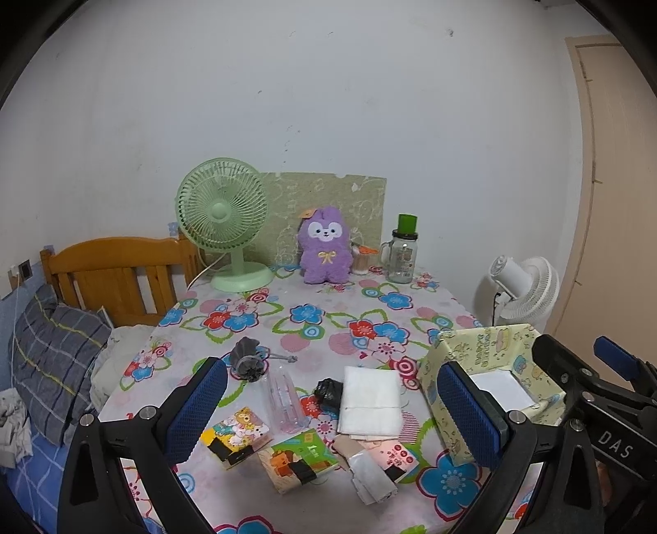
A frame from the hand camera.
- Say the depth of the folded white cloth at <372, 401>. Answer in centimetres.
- 26.8 cm
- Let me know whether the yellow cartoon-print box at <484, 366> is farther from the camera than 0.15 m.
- yes
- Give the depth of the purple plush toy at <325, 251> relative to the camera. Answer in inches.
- 25.6 in
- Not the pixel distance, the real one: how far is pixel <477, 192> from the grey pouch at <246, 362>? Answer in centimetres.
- 87.3 cm
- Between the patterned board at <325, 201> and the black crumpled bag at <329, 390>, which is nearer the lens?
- the black crumpled bag
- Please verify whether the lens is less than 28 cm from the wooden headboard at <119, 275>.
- no
